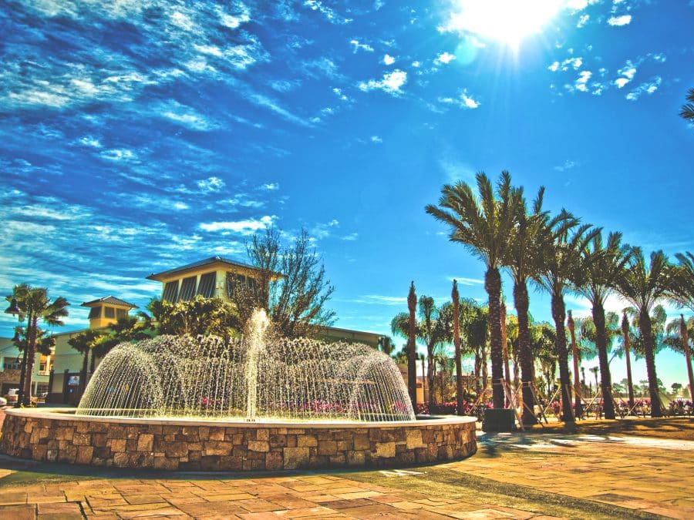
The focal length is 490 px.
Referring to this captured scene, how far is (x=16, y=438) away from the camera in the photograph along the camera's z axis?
8842 millimetres

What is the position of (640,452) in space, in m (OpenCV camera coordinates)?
(6.68, 4.40, 11.53)

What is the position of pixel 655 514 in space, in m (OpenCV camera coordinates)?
(3.28, 2.71, 5.37)

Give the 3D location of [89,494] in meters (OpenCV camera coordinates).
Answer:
(-3.10, 2.84, 5.86)

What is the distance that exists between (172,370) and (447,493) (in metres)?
13.6

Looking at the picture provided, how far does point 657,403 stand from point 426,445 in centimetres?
2383

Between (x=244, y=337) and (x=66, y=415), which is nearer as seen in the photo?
(x=66, y=415)

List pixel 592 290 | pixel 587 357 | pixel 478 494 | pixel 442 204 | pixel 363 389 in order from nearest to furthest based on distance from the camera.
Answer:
1. pixel 478 494
2. pixel 363 389
3. pixel 442 204
4. pixel 592 290
5. pixel 587 357

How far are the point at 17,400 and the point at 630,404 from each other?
40955 mm

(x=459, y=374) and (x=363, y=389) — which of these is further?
(x=459, y=374)

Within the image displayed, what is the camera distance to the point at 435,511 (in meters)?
5.53

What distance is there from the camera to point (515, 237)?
71.6 feet

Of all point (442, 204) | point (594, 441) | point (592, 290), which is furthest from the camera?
point (592, 290)

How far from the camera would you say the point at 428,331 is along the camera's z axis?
3818 cm

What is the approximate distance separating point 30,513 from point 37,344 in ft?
134

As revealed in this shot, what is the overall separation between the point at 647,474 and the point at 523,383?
1280 cm

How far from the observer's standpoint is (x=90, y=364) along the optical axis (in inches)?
1507

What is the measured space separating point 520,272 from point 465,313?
1556 centimetres

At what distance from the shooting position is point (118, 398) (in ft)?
70.3

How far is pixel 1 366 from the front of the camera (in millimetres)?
59893

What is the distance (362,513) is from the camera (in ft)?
17.5

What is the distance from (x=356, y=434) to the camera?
341 inches

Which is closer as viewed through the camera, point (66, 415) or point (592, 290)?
point (66, 415)
